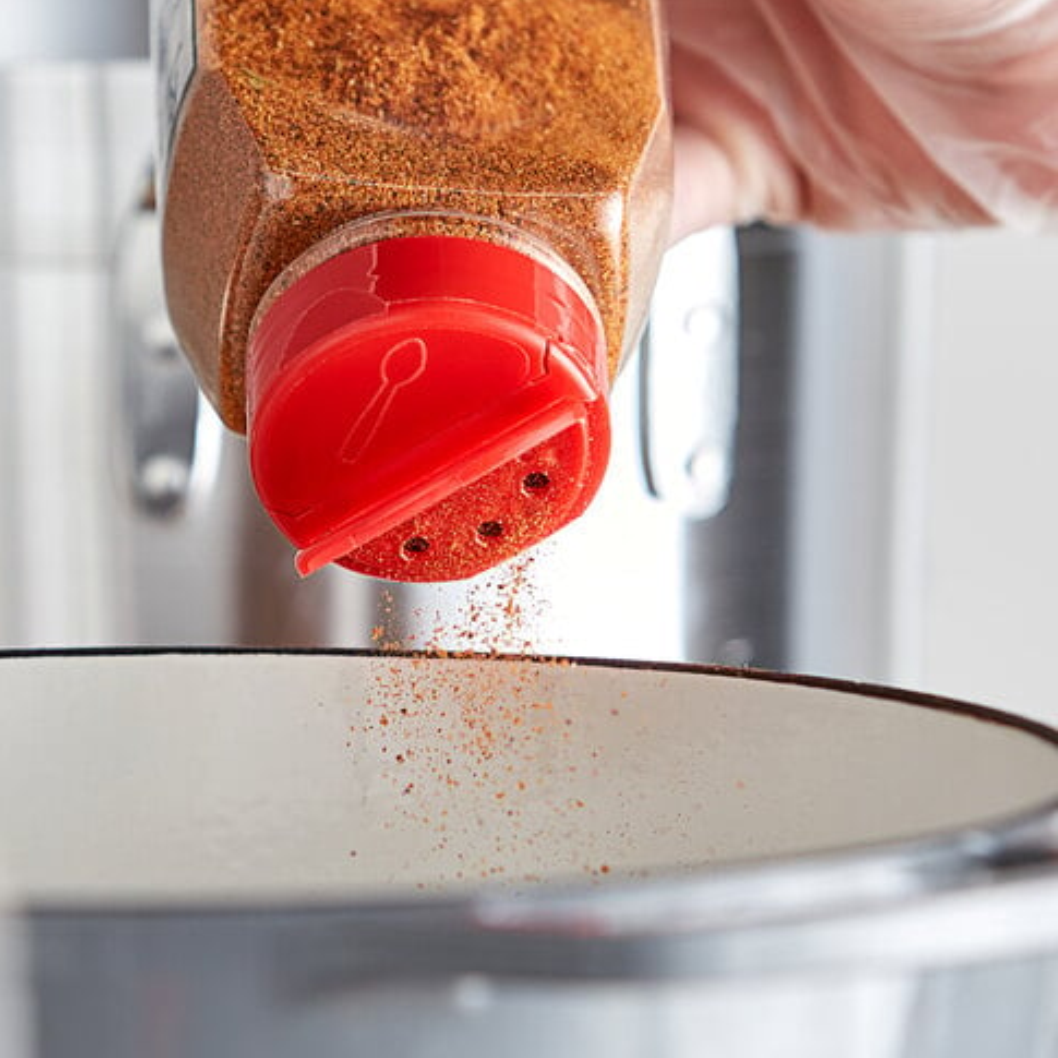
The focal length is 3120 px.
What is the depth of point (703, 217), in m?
0.67
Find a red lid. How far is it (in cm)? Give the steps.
Location: (428, 406)
Opposite edges: (254, 459), (603, 354)
Span in pixels = sqrt((603 - 254)^2 + (459 - 354)^2) = 364 px
Actual span ≈ 5.3 cm
Distance = focal length * actual span / span in pixels = 3120 * 5.3 / 364 = 45.4 cm
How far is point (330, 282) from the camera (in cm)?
45.9
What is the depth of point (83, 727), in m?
0.48
